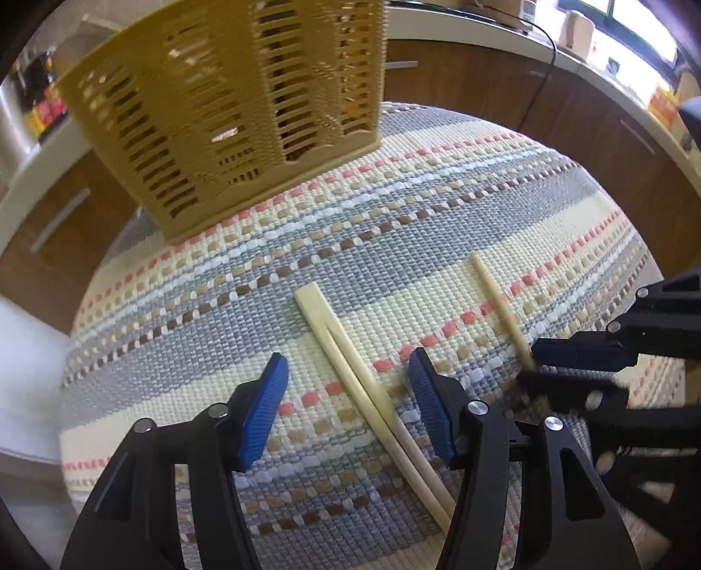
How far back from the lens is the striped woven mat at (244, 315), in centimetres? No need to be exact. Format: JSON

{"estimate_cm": 14}

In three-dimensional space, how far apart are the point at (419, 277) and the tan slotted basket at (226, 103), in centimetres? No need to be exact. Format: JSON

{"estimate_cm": 14}

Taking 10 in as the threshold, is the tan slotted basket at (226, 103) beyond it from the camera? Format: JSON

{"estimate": false}

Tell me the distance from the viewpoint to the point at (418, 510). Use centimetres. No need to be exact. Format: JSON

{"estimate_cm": 9}

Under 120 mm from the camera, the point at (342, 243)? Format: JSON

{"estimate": false}

